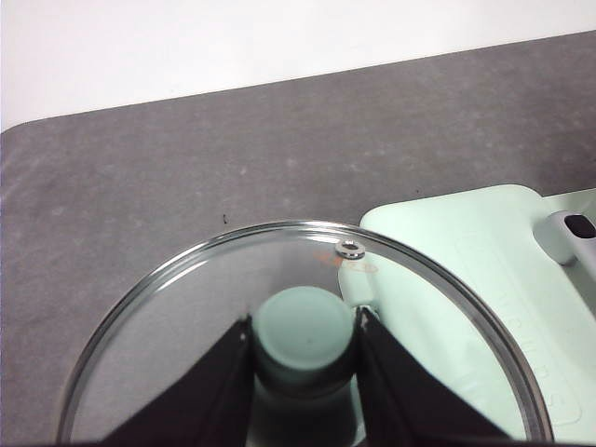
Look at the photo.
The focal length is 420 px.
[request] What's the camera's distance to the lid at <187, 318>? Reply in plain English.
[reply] Depth: 165 mm.
